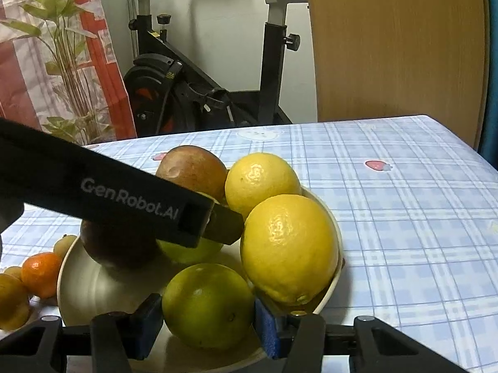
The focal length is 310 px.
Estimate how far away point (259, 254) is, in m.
0.156
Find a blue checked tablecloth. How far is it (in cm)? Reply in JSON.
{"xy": [435, 241], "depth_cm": 19.4}
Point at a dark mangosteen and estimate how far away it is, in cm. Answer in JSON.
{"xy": [118, 249], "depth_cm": 20.1}
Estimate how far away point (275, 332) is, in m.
0.095
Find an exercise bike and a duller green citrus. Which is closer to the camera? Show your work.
Exercise bike: pixel (192, 89), depth ≈ 84.0 cm
Duller green citrus: pixel (208, 306), depth ≈ 12.2 cm
Compare the depths: 12.2 < 84.0
Answer: duller green citrus
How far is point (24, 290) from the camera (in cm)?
20.2
